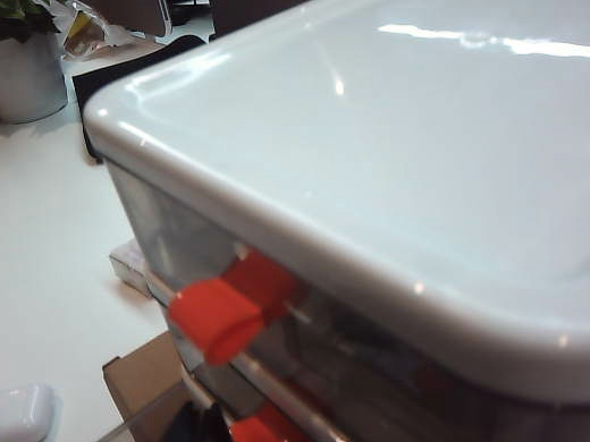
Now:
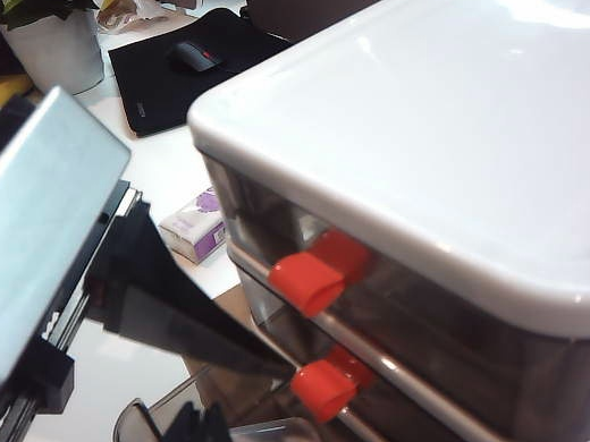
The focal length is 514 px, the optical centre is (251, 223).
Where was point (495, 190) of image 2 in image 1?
[444, 192]
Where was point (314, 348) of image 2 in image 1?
[248, 402]
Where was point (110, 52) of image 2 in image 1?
[74, 78]
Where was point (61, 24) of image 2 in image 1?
[20, 47]
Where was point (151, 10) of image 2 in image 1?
[119, 37]
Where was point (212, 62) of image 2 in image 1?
hidden
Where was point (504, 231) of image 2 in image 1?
[455, 245]
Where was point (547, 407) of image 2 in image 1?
out of view
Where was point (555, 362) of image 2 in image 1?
[533, 434]
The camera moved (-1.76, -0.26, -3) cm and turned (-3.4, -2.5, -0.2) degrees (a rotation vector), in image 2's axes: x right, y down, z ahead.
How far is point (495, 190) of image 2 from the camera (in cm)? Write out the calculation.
Same point in image 1: (444, 192)
Lens distortion: small
Corrected for the turn = (444, 192) rotated by (3.4, 2.5, 0.2) degrees = (471, 161)
Shift in y = 161 - 190 = -29 px
Pixels from centre = 161 - 223 = -62 px
Depth = (focal length * move down - pixels from centre * move ahead) / shift = (514 * (-0.26) - (-62) * (-3)) / (-29) = (-133.64 - 186) / (-29) = -319.64 / (-29) = 11.0 cm
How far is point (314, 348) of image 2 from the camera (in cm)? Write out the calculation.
Same point in image 1: (248, 402)
Lens distortion: small
Corrected for the turn = (248, 402) rotated by (3.4, 2.5, 0.2) degrees = (270, 369)
Shift in x = 270 - 314 = -44 px
Pixels from centre = 270 - 251 = 19 px
Depth = (focal length * move right - pixels from centre * move ahead) / shift = (514 * (-1.76) - 19 * (-3)) / (-44) = (-904.64 - (-57)) / (-44) = -847.64 / (-44) = 19.3 cm
